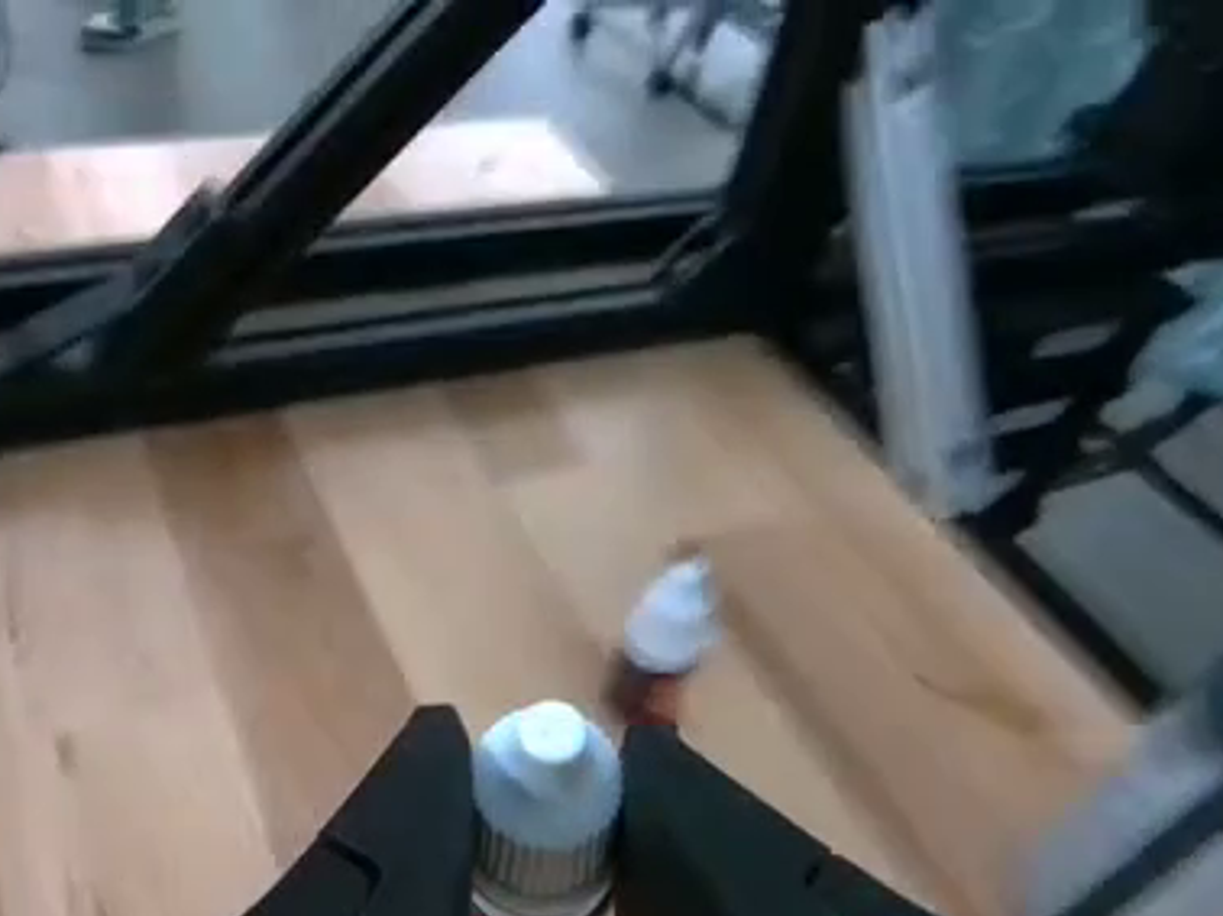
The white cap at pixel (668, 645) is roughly 2.4 centimetres across.
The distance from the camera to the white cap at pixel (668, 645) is 23.3 centimetres.
